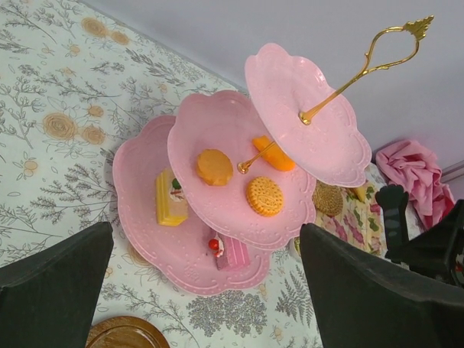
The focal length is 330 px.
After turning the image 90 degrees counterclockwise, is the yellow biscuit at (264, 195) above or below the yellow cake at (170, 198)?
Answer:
above
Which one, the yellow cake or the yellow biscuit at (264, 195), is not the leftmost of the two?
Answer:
the yellow biscuit
